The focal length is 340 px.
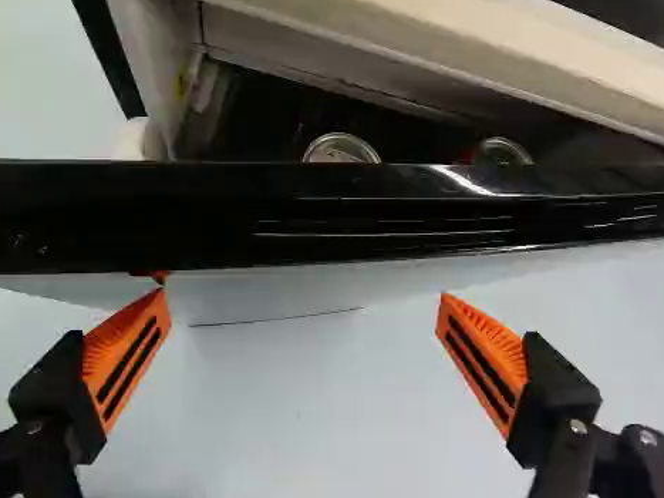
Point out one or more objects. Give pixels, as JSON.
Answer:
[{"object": "round metal can lid", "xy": [339, 150]}, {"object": "fridge door", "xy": [194, 214]}]

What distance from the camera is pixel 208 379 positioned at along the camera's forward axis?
788 mm

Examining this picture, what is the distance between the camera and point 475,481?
93.6 cm

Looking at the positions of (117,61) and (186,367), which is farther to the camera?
(186,367)

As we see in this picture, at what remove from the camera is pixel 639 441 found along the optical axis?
0.355 ft

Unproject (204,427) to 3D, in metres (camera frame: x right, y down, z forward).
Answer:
(-0.285, 0.396, 0.761)

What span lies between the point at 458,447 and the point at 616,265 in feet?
2.95

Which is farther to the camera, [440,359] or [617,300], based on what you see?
[617,300]

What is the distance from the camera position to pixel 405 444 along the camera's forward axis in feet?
2.96

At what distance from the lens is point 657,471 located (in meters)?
0.10

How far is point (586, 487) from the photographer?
97 millimetres

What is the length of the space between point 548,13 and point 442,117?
132mm

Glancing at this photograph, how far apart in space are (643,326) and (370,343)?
1.01m

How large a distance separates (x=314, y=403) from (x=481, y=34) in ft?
2.77

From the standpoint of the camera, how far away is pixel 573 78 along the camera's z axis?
0.19 metres

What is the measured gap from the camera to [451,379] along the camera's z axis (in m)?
0.99

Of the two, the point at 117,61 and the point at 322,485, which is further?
the point at 322,485

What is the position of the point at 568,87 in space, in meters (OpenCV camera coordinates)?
(0.133, -0.092, 0.196)
